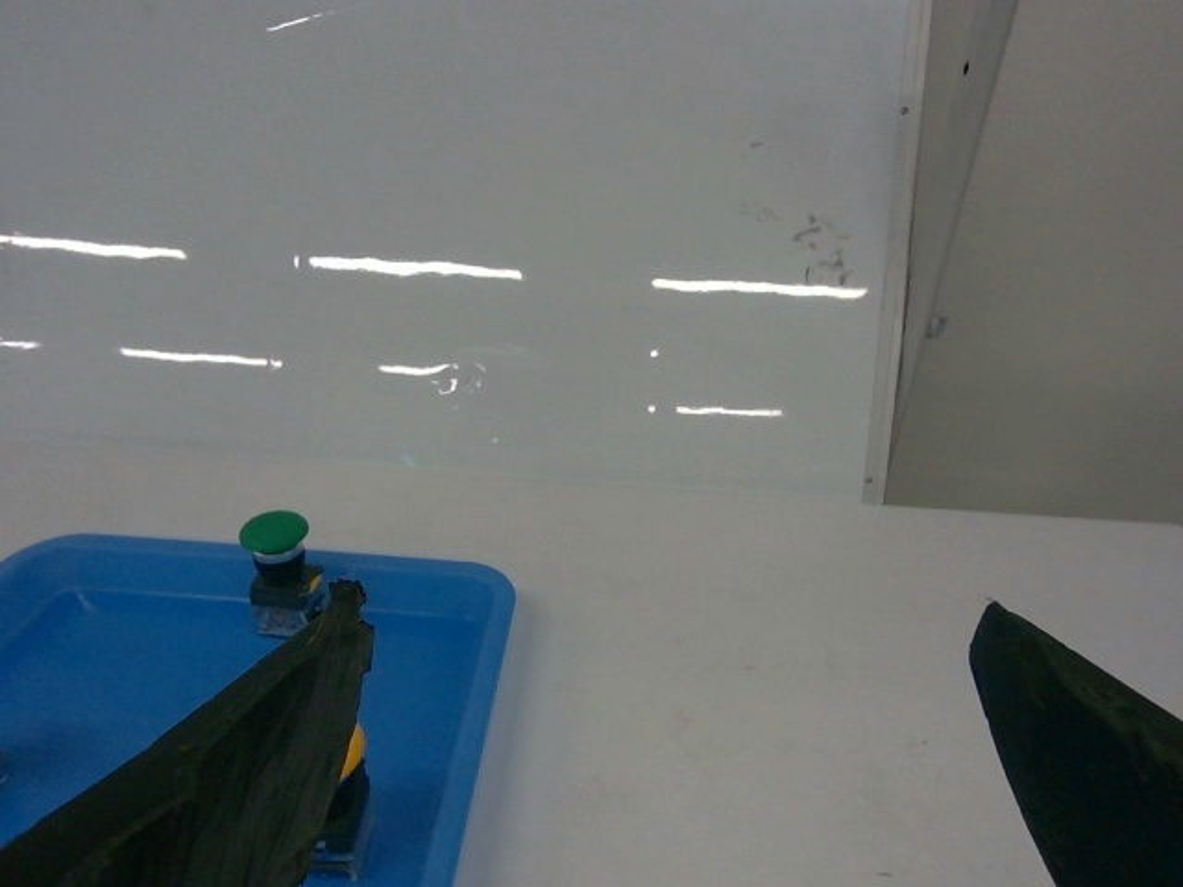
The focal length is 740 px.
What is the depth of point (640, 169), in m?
0.63
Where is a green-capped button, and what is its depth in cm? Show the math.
Pixel: (272, 531)
Edge pixels: (241, 533), (305, 533)
Apparent span = 305 - 241 = 64 px
Actual span: about 3.7 cm
Distance = focal length * actual span / apparent span = 740 * 3.7 / 64 = 42.8 cm
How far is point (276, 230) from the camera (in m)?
0.64
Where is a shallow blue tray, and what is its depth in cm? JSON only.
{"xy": [124, 629], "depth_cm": 45.9}
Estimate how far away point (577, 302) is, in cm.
64.6
